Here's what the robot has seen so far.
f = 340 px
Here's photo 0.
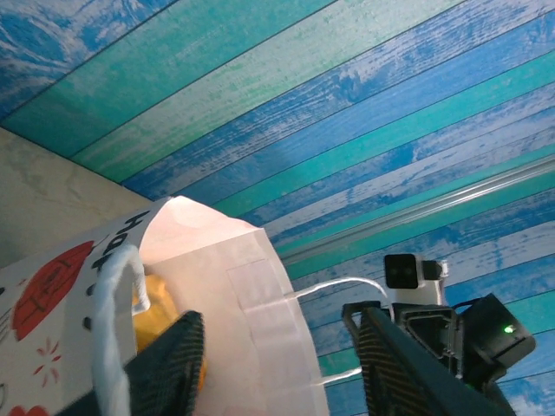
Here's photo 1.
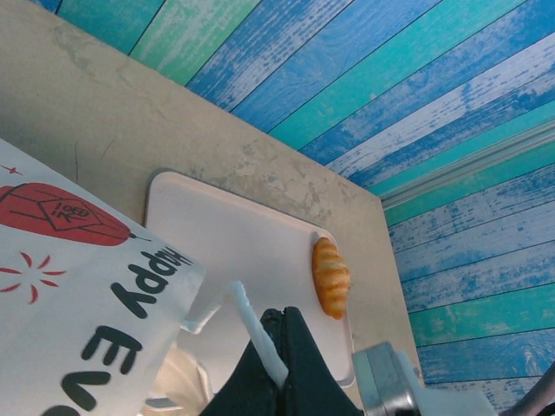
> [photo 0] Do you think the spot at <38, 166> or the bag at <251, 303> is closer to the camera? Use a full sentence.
In the depth comparison of the spot at <38, 166> and the bag at <251, 303>, the closer one is the bag at <251, 303>.
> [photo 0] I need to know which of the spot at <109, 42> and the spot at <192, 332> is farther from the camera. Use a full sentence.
Depth comparison of the spot at <109, 42> and the spot at <192, 332>: the farther is the spot at <109, 42>.
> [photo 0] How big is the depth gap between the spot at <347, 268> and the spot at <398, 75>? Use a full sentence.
The spot at <347, 268> sits deeper in the scene than the spot at <398, 75>, by 522mm.
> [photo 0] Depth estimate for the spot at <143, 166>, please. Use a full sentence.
The spot at <143, 166> sits 552mm from the camera.
